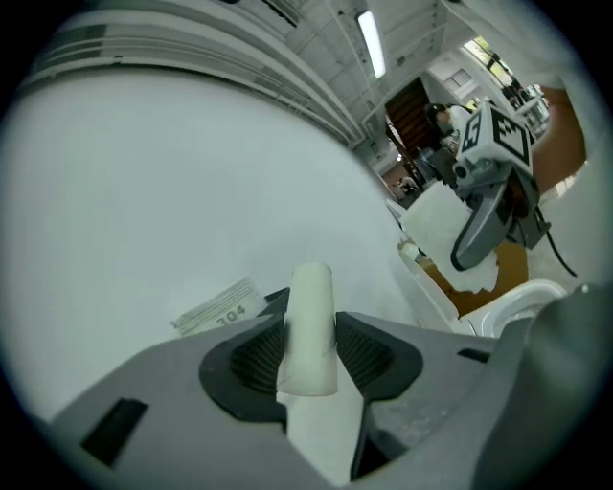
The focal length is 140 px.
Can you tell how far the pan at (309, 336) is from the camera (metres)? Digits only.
not found
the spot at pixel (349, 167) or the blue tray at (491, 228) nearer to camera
no blue tray in view
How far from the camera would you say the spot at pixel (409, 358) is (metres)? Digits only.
0.046
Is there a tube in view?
yes
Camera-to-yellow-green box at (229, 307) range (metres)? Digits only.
not in frame
